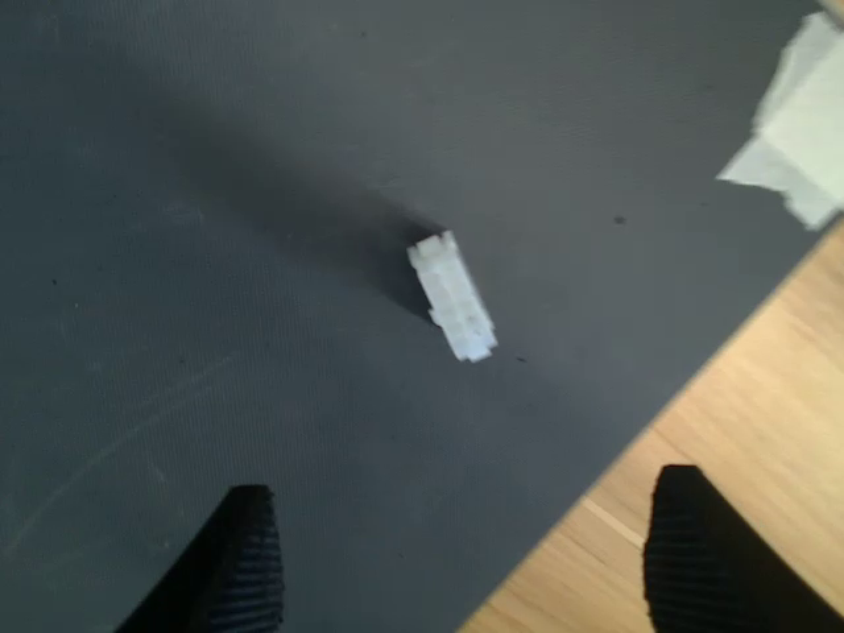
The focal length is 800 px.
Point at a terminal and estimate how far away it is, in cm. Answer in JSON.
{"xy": [454, 297], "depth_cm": 18.3}
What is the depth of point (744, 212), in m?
0.206
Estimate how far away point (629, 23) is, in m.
0.190
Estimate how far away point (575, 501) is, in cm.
22.8
